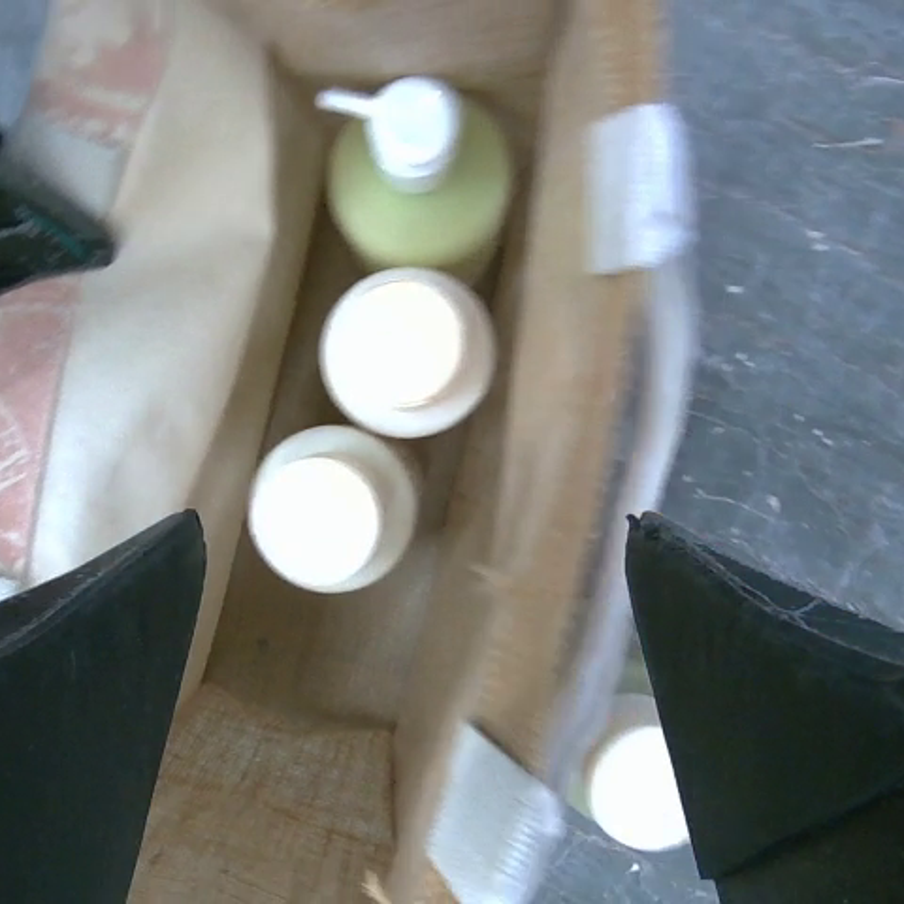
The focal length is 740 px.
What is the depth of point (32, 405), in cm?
23.8
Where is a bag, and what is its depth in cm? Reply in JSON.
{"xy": [381, 739], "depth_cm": 39.2}
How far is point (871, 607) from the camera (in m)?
0.42
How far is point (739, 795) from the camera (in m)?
0.10
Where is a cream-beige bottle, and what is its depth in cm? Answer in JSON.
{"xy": [332, 518], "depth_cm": 26.8}
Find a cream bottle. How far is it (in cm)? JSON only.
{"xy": [419, 164], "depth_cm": 25.7}
